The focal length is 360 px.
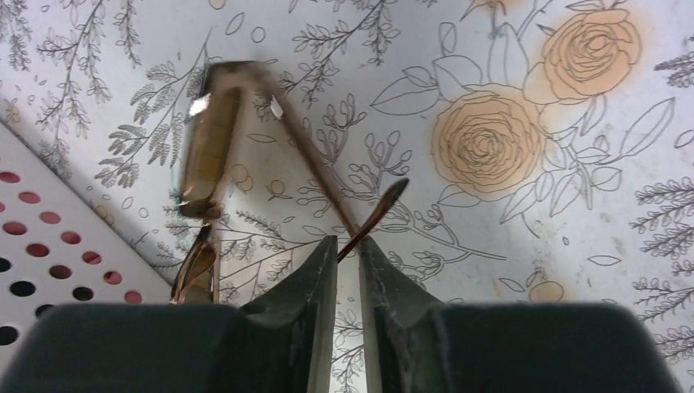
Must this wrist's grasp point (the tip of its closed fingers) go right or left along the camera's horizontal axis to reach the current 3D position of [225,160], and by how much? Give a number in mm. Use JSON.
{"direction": "left", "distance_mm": 54}

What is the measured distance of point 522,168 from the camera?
127 mm

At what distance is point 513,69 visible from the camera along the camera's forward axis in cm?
11.8

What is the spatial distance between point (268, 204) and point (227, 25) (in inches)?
2.97

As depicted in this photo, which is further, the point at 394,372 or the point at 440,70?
the point at 440,70

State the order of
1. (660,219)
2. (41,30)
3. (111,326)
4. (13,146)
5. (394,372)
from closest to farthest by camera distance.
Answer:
(111,326) < (394,372) < (660,219) < (41,30) < (13,146)

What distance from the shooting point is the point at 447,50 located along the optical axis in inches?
4.79

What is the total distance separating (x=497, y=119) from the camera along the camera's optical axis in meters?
0.124

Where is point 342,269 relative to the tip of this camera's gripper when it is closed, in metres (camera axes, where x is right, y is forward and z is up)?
(-0.003, 0.013, -0.013)

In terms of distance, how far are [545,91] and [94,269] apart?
0.214 meters

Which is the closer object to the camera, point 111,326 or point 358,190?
point 111,326

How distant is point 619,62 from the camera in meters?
0.109

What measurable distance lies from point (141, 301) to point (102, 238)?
0.042m

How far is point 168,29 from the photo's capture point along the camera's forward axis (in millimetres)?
147

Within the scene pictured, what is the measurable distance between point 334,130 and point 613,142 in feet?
0.320

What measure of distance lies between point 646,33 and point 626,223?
0.199 ft

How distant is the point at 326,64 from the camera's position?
13.5 centimetres

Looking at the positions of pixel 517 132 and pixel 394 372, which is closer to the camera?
pixel 394 372

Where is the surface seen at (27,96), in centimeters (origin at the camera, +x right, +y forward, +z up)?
(-17.1, 18.6, 5.5)

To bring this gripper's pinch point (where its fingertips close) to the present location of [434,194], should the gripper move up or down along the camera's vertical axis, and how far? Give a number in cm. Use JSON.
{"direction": "up", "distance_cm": 2.1}

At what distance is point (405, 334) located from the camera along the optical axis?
0.140ft

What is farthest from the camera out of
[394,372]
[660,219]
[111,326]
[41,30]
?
[41,30]

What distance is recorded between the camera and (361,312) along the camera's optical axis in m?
0.167

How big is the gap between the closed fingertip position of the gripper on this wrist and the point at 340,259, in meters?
0.013

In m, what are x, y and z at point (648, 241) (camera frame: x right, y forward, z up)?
(0.104, 0.122, -0.014)

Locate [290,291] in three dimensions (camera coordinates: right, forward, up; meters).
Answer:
(-0.015, 0.088, -0.022)

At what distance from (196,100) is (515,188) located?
0.136 metres
